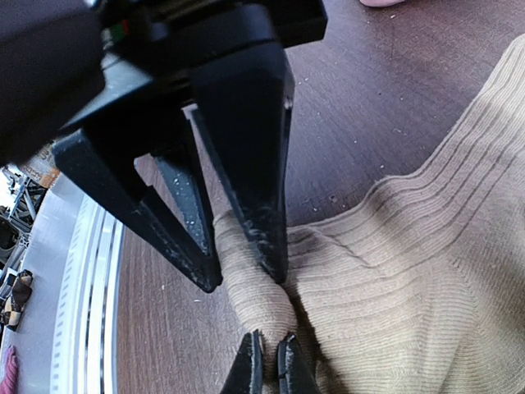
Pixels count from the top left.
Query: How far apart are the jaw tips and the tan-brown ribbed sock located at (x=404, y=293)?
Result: about 5.0 cm
